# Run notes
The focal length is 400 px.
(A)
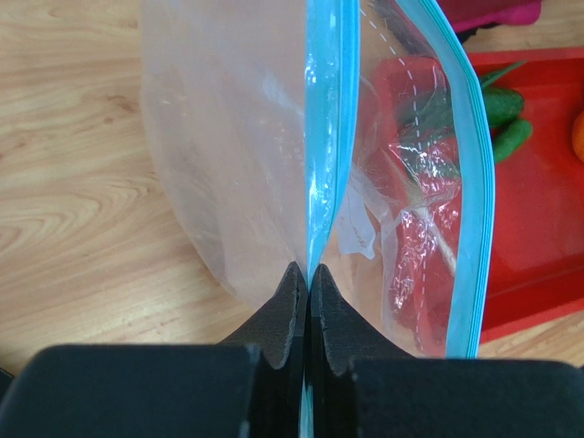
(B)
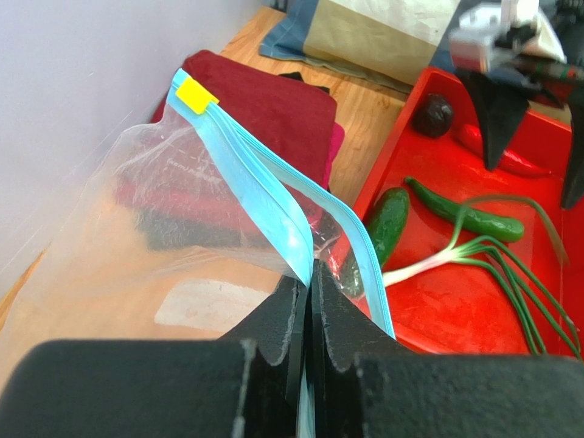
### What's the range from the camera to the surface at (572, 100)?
27.4 cm

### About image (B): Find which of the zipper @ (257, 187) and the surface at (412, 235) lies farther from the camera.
the surface at (412, 235)

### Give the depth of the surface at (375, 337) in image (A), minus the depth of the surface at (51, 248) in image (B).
-32.3 cm

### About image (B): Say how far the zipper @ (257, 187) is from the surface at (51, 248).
35.4 cm

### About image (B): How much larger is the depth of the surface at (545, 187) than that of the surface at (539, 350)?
16.8 cm

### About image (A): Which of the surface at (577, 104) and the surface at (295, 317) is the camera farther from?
the surface at (577, 104)

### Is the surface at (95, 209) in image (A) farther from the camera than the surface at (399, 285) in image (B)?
no

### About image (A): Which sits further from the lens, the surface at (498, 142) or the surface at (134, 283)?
the surface at (498, 142)

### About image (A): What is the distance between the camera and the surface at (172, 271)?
38.9 cm

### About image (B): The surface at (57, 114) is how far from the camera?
35.7 cm

